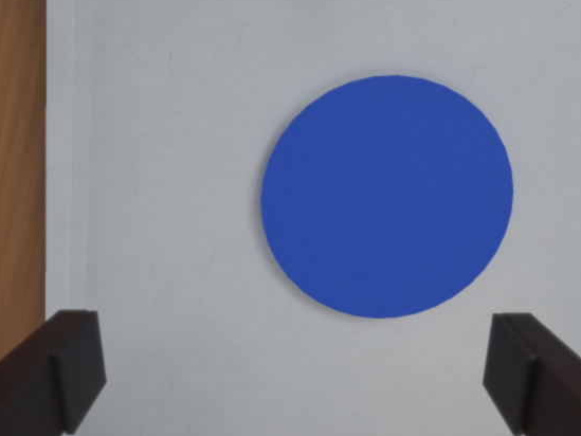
The tray seen at (205, 271) sits 0.184 meters from the camera.
The segment joining pixel (201, 240) and the coaster seen at (386, 196) has a length of 0.070 meters.
In the comparison between pixel (13, 292) and pixel (276, 146), the closer to the camera is pixel (276, 146).
The depth of the coaster seen at (386, 196) is 0.169 meters.
The camera is separated from pixel (201, 240) by 0.181 meters.
From the look of it, pixel (348, 177) is 0.167 meters from the camera.
Measured from the camera, pixel (179, 283) is 0.186 meters away.
The estimated depth of pixel (333, 23) from the camera is 0.157 meters.
